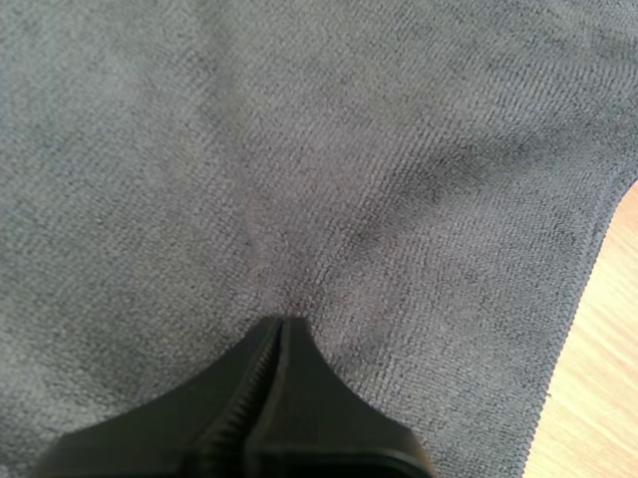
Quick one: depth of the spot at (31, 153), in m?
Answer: It's 0.111m away.
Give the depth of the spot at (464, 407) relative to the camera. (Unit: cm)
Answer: I'd say 13.5cm.
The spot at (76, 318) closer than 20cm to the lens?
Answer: Yes
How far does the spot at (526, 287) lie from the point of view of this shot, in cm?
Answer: Somewhere near 14.9cm.
